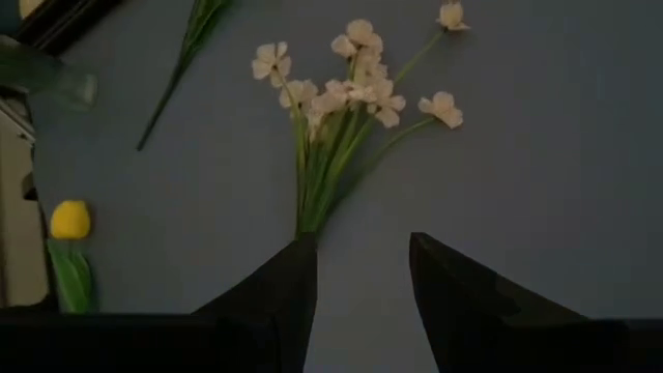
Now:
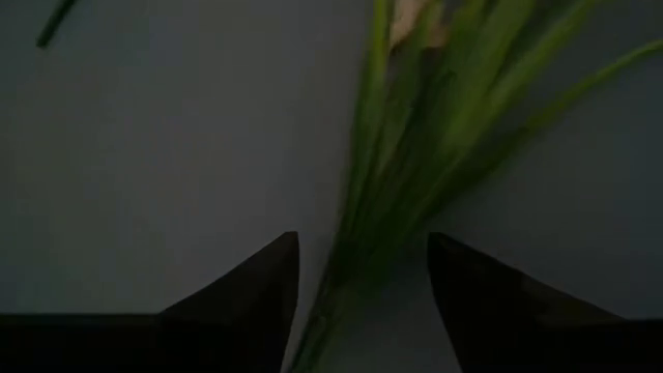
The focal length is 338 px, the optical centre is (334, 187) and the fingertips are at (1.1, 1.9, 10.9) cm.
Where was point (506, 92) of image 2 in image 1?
[343, 160]
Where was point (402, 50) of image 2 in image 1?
[311, 146]
